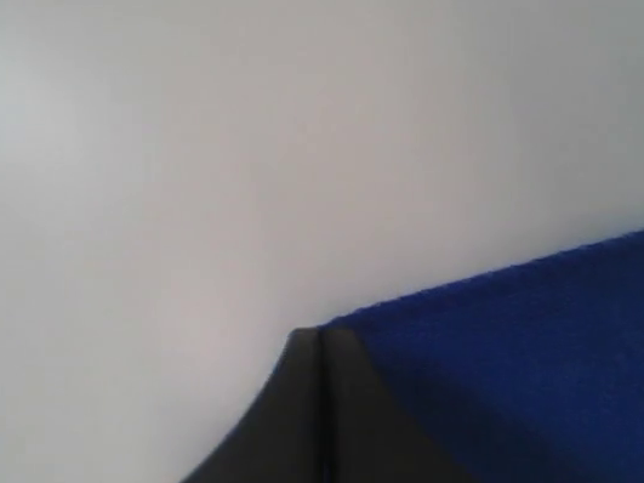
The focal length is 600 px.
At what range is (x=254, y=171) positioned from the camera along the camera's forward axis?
0.500 ft

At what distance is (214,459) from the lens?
7.4 centimetres

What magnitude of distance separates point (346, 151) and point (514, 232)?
0.04 m

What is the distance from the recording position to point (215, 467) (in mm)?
72

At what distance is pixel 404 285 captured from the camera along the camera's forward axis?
0.14m

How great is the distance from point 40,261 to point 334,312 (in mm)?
81

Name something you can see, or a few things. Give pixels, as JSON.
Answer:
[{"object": "towel", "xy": [559, 350]}]

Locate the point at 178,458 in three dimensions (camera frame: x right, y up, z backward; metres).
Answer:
(-0.036, -0.054, -0.151)

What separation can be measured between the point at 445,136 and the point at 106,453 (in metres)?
0.12

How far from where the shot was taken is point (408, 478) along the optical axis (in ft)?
0.23

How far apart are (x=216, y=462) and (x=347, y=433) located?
0.02 m

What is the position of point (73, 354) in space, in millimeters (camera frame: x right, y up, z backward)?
(-65, -30, -158)

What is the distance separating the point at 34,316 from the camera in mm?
161

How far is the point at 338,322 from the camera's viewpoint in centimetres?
14.3

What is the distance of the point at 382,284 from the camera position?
145 mm
